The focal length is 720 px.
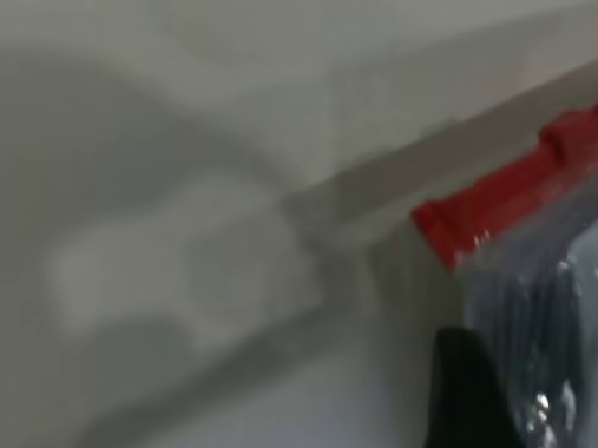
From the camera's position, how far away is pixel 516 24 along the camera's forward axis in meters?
0.148

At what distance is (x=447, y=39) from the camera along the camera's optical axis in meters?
0.141

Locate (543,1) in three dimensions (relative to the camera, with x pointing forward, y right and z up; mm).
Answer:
(151, 52, 47)

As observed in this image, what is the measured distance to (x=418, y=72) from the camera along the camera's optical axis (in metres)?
0.138

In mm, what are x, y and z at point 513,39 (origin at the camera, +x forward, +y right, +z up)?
(149, 45, 38)

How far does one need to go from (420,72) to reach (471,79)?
0.046ft

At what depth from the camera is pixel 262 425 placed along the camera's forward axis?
0.123m

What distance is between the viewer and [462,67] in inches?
5.69

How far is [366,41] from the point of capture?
13.3cm

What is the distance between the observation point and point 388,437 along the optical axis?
0.441 feet

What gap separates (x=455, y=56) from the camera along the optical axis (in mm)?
143

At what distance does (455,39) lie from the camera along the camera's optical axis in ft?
0.466

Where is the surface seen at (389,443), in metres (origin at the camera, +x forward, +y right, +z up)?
(0.135, 0.017, -0.041)
